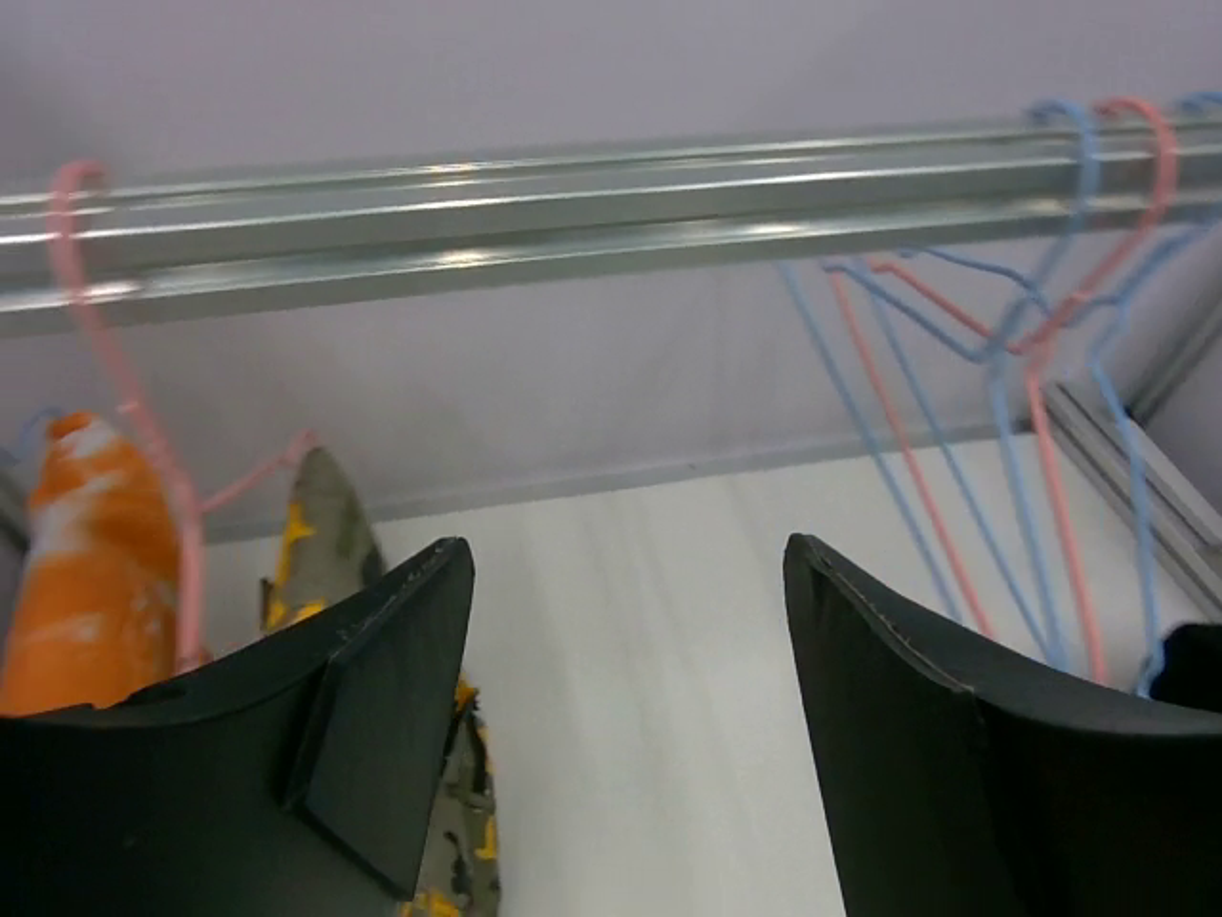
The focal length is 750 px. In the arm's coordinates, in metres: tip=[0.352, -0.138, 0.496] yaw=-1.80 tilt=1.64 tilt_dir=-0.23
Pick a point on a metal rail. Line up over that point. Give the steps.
Metal rail: pixel (214, 243)
Where the gripper would land: below the image
Offset right in the image ≈ -0.112 m
Offset up in the image ≈ 0.090 m
Image right, in the arm's axes = (cos(yaw), sin(yaw)) = (cos(-1.80), sin(-1.80)) = (-0.227, -0.974)
Image up, in the arm's axes = (-sin(yaw), cos(yaw)) = (0.974, -0.227)
Move = offset right * image right + offset up * image up = -0.112 * (-0.227, -0.974) + 0.090 * (0.974, -0.227) = (0.113, 0.089) m
Target = tip + move = (0.352, -0.138) + (0.113, 0.089) = (0.465, -0.049) m
Length of the move = sqrt(0.113^2 + 0.089^2) = 0.144 m
Already lined up (within 0.02 m)? 0.144 >= 0.02, so no
